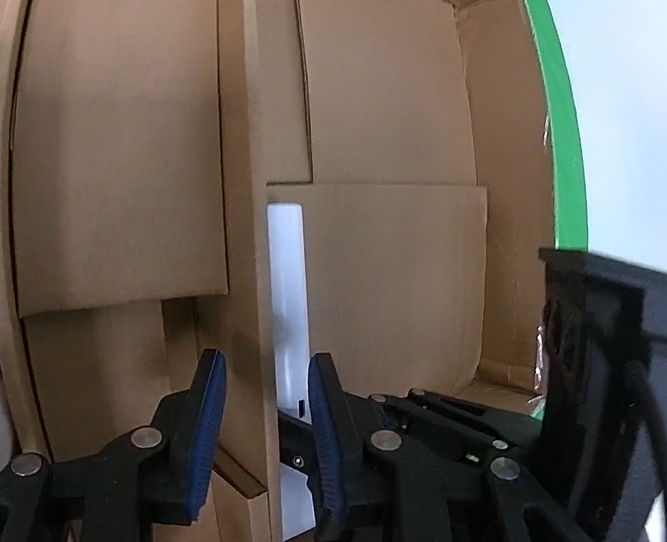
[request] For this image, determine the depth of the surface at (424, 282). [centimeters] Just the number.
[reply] 23.6
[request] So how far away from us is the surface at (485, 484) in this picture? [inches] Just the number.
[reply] 2.7
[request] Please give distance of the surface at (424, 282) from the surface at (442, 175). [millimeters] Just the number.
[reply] 72
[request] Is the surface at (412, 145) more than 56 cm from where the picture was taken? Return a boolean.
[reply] False
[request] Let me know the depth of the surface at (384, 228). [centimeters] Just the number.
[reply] 21.1
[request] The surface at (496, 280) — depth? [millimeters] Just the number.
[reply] 282
